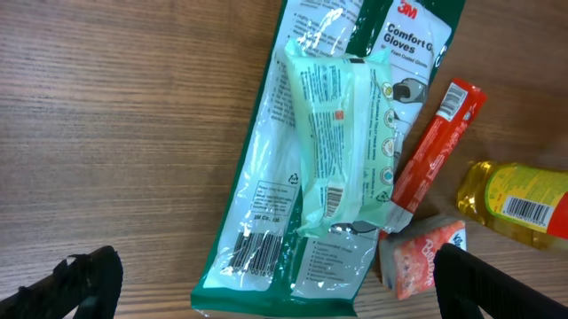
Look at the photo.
> Going 80 mm along the direction the fingers point: short of the bottle @ (x=510, y=200) still? Reply YES or NO.
YES
> L/R offset to the bottle @ (x=510, y=200) from the tips? Reply in plain English.
The horizontal offset in the image from the tool tip to the bottle @ (x=510, y=200) is 181 mm to the right.
